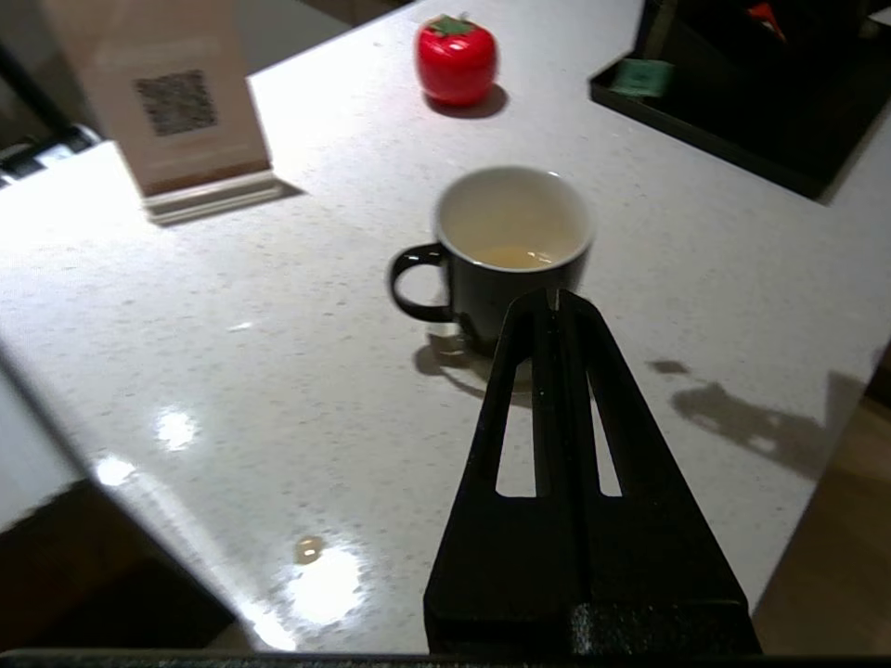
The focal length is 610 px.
**width check, the QR sign vs 9 cm: is it wider**
no

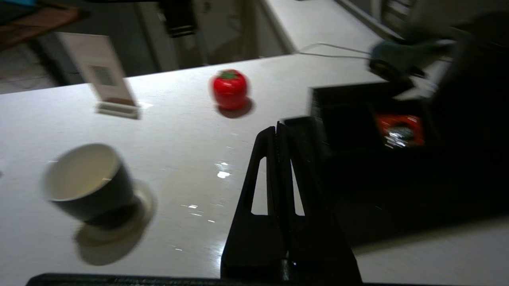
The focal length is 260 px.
**width check, the red tomato toy at 228,82 vs 10 cm: is it wider**
no

